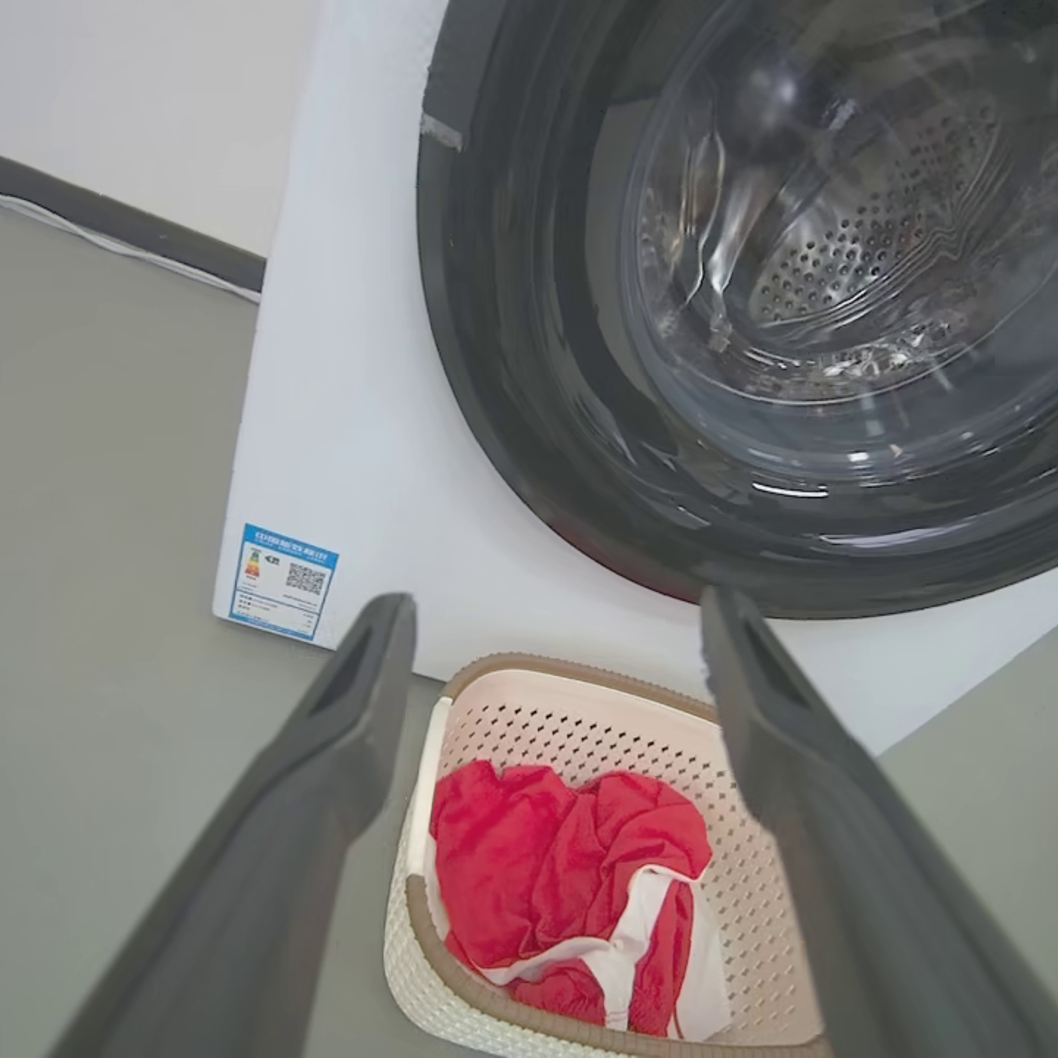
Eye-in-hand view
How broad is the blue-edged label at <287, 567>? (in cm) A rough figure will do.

Measured across, the blue-edged label at <287, 567> comes to 7 cm.

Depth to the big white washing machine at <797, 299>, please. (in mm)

The big white washing machine at <797, 299> lies at roughly 435 mm from the camera.

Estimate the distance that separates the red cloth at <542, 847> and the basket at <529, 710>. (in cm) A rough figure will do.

Taking depth into account, the red cloth at <542, 847> and the basket at <529, 710> are 10 cm apart.

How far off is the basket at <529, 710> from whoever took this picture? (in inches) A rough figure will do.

From the viewpoint of this photo, the basket at <529, 710> is 20 in away.

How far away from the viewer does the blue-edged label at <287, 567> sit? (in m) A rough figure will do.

The distance from the camera to the blue-edged label at <287, 567> is 0.55 m.

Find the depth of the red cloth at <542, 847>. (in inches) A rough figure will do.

Looking through the camera, the red cloth at <542, 847> is about 20 in away.

